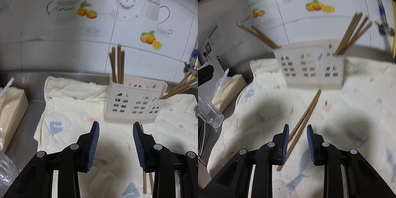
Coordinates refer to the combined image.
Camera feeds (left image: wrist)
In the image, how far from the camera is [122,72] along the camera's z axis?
0.251 meters

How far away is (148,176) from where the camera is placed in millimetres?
218

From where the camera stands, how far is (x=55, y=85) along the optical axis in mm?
365

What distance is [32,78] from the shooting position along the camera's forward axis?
0.364 metres

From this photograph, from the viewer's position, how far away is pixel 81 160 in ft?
0.233

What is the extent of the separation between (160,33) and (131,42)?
0.124 metres

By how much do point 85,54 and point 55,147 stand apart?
30.0 centimetres

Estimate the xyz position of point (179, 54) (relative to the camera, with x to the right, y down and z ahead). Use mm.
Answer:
(343, -194, 377)

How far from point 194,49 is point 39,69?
26.20 inches

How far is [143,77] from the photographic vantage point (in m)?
0.434

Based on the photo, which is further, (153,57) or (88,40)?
(153,57)

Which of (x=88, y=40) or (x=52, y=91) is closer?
(x=88, y=40)

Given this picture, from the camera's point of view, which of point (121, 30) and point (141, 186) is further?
point (121, 30)

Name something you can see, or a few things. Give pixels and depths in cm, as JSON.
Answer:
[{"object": "pale cloth", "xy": [70, 109], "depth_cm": 37.6}, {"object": "white slotted utensil holder", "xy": [133, 102], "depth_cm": 31.7}]

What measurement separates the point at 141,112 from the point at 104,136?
0.137 meters

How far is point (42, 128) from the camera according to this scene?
287mm

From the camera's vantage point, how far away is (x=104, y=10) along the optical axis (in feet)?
0.923

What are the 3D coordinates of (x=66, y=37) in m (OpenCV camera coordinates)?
(-0.113, -0.197, 0.324)
